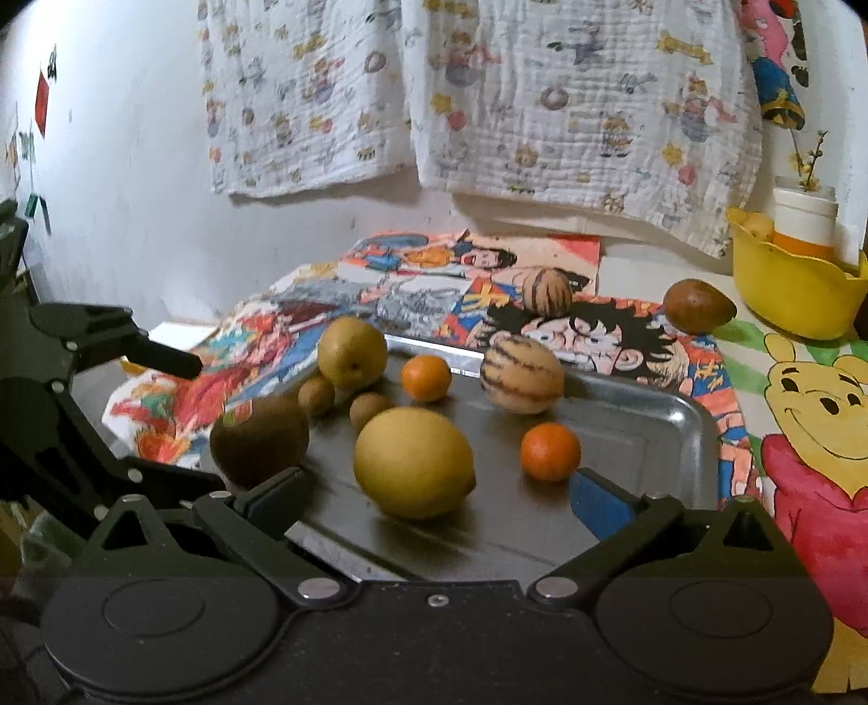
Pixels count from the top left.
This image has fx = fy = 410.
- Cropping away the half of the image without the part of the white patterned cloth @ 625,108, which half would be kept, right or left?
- Right
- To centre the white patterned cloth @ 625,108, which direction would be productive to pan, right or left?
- Right
